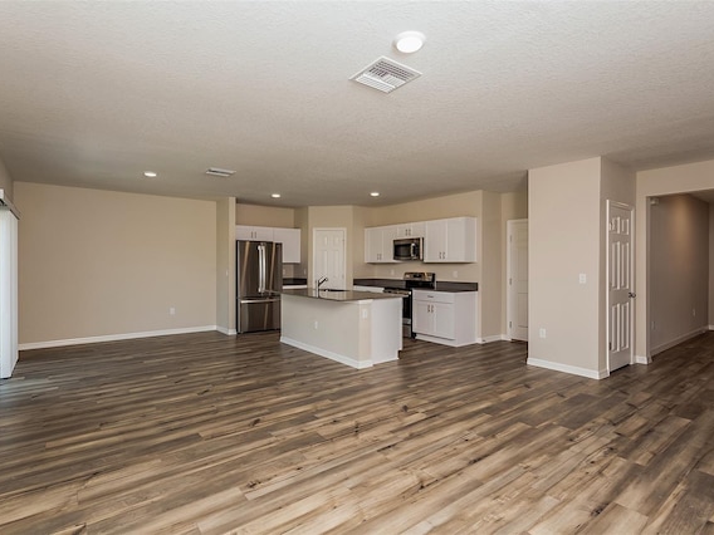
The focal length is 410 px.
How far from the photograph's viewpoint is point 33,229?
20.4 ft

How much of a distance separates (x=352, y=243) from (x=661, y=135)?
5493 millimetres

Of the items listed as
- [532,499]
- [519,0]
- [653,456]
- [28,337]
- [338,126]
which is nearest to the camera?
[519,0]

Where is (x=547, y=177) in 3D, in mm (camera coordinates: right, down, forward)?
(2349, -1108, 4950)

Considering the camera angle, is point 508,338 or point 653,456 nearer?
point 653,456

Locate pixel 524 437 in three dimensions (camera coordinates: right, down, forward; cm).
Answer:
(124, 126, 297)

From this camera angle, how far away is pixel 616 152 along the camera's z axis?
428 cm

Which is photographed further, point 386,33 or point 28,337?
point 28,337

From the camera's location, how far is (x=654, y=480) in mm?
2376

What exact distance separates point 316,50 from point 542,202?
12.3 feet

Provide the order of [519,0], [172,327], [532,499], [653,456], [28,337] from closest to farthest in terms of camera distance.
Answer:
[519,0]
[532,499]
[653,456]
[28,337]
[172,327]

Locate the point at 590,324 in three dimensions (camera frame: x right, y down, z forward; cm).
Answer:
(267, 65, 458)

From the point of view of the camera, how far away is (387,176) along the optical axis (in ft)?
18.2

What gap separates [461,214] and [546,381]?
325 centimetres

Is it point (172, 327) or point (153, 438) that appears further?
point (172, 327)

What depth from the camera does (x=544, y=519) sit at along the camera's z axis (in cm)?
202

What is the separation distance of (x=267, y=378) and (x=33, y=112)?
3191 millimetres

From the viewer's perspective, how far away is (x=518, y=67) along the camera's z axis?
8.06ft

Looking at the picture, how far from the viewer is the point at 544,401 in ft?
12.3

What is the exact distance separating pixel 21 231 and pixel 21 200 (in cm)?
46

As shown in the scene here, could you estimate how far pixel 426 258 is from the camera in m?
7.05

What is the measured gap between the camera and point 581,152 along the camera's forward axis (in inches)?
169

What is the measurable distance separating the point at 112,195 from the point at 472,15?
6683 mm
